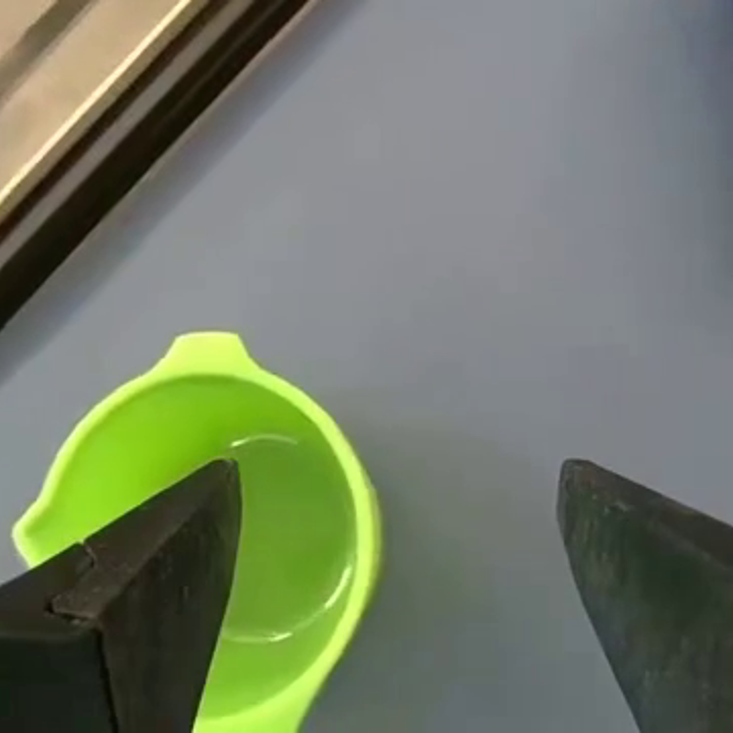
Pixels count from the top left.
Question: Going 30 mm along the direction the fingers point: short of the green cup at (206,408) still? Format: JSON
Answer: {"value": true}

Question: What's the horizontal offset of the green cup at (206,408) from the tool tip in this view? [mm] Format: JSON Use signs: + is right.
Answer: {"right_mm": -47}

